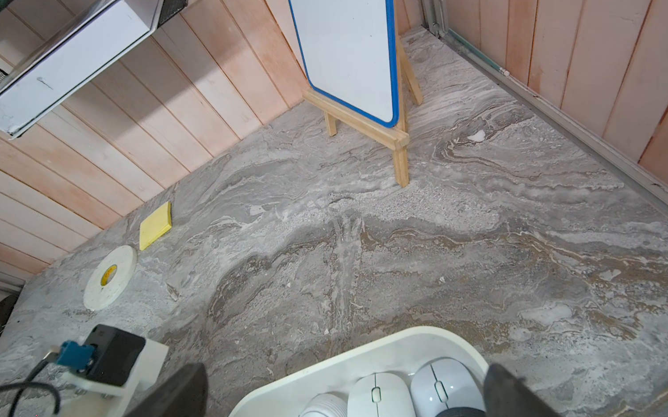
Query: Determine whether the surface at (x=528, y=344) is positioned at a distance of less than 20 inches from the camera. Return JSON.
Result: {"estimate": true}
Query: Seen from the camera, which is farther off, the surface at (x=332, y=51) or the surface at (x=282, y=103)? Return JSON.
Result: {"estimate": "surface at (x=282, y=103)"}
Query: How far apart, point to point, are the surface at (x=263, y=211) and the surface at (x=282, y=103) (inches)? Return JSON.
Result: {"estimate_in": 10.2}
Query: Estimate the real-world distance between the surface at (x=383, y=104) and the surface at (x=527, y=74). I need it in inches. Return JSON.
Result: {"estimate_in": 11.0}
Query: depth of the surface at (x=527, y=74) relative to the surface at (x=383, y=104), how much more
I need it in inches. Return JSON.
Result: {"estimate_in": 4.4}
